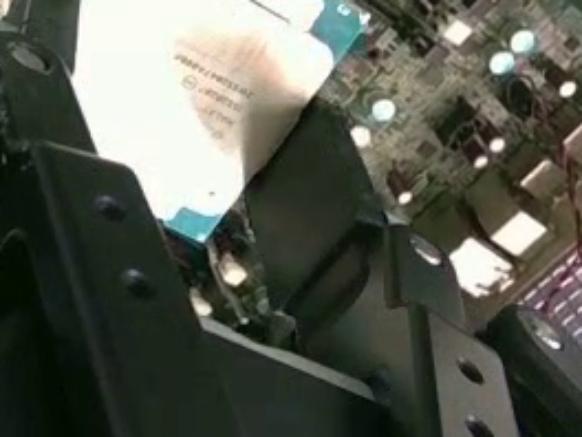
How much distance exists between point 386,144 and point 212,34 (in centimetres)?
18.5

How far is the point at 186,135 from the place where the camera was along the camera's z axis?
6.03 inches

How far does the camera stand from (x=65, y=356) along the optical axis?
0.075 m

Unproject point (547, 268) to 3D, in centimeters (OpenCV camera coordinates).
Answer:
(8.5, 1.6, 31.8)

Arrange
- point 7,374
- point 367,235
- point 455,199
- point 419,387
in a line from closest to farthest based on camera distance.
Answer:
point 7,374 → point 419,387 → point 367,235 → point 455,199

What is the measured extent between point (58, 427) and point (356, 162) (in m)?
0.083

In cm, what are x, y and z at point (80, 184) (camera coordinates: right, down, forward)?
(-2.2, -0.3, 8.8)

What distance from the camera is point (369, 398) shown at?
101mm

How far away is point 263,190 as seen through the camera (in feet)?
0.519

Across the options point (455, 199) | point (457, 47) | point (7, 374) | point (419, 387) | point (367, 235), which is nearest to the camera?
point (7, 374)

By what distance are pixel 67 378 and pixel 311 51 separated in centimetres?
8.8

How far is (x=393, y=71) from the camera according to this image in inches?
12.06

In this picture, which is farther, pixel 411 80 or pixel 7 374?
pixel 411 80

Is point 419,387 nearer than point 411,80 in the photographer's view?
Yes

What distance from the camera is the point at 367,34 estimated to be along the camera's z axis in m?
0.297

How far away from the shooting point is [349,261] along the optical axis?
0.441 ft

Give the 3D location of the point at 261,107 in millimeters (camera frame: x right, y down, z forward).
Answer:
(-5, -19, 152)

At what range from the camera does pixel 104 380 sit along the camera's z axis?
0.228 ft

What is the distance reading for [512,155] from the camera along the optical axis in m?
0.330

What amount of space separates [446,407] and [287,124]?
0.233ft

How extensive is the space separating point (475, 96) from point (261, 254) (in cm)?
18.5

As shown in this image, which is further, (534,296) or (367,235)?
(534,296)

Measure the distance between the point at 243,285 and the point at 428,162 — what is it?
0.084 meters
